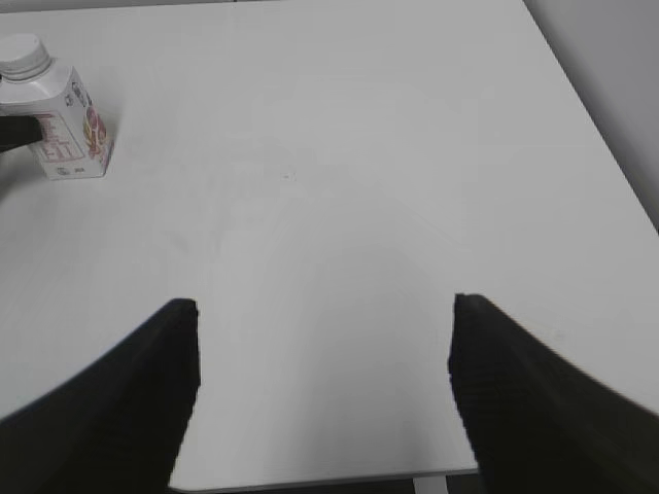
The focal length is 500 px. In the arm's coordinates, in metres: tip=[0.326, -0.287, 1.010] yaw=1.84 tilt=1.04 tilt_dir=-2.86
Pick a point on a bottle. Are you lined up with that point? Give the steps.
Bottle: at (42, 86)
Going straight down, the gripper lands at: (327, 488)
Error right in the image ≈ -0.220 m
Error up in the image ≈ 0.277 m
Image right, in the arm's axes = (cos(yaw), sin(yaw)) = (cos(1.84), sin(1.84)) = (-0.266, 0.964)
Image up, in the arm's axes = (-sin(yaw), cos(yaw)) = (-0.964, -0.266)
Move = error right × image right + error up × image up = -0.220 × (-0.266, 0.964) + 0.277 × (-0.964, -0.266) = (-0.209, -0.286) m
Target = tip + move = (0.326, -0.287) + (-0.209, -0.286) = (0.117, -0.573) m
Length of the move = √((-0.209)² + (-0.286)²) = 0.354 m
Lined up (within 0.02 m)? 0.354 ≥ 0.02, so no
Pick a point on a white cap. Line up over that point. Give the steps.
White cap: at (24, 56)
Going straight down, the gripper lands at: (327, 488)
Error right in the image ≈ -0.228 m
Error up in the image ≈ 0.287 m
Image right, in the arm's axes = (cos(yaw), sin(yaw)) = (cos(1.84), sin(1.84)) = (-0.266, 0.964)
Image up, in the arm's axes = (-sin(yaw), cos(yaw)) = (-0.964, -0.266)
Move = error right × image right + error up × image up = -0.228 × (-0.266, 0.964) + 0.287 × (-0.964, -0.266) = (-0.216, -0.296) m
Target = tip + move = (0.326, -0.287) + (-0.216, -0.296) = (0.110, -0.583) m
Length of the move = √((-0.216)² + (-0.296)²) = 0.366 m
Lined up before moving (within 0.02 m)? 0.366 ≥ 0.02, so no
